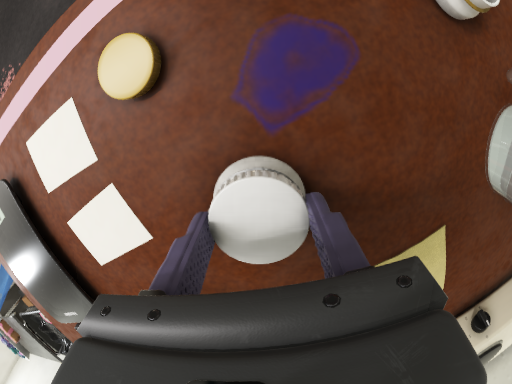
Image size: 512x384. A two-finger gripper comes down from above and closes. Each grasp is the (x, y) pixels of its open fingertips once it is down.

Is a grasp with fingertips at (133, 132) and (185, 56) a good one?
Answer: No

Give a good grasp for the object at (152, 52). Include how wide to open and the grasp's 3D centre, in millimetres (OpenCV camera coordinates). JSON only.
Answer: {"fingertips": [[122, 113], [143, 20]], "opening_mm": 70, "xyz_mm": [-88, -88, 134]}

